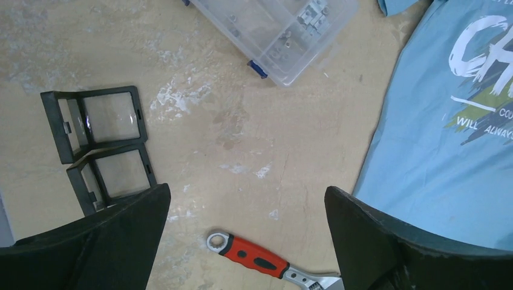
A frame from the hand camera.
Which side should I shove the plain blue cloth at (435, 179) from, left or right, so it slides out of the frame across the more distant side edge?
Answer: Right
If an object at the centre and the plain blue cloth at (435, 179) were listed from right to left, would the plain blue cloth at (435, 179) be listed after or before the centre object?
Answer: Before
